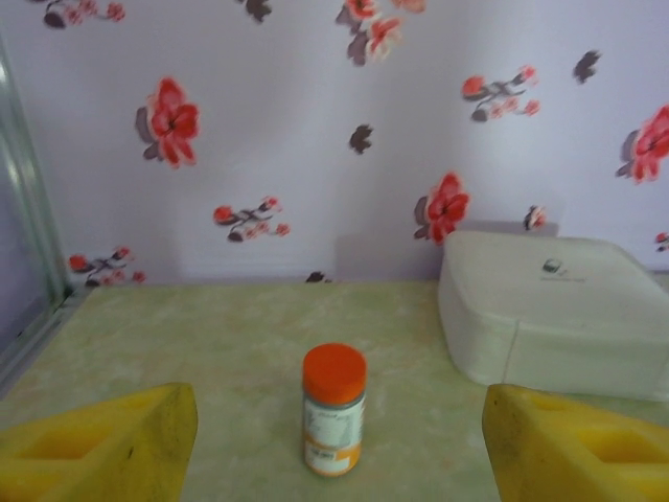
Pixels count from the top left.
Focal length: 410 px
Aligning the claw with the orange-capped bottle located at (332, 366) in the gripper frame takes 0.6 cm to the left and 16.6 cm down.
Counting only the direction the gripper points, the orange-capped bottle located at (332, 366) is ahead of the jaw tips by 17.0 cm.
